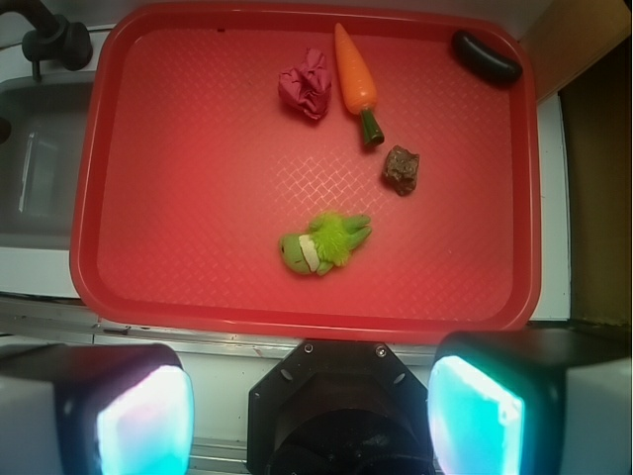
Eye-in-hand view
Going straight from the green stem at (370,128) to the red paper at (306,86) covers 65 millimeters.
The range from the camera to the red paper is 273 millimeters.
The green stem sits 278 millimeters from the camera.
Edge to edge, the red paper spans 44 millimeters.
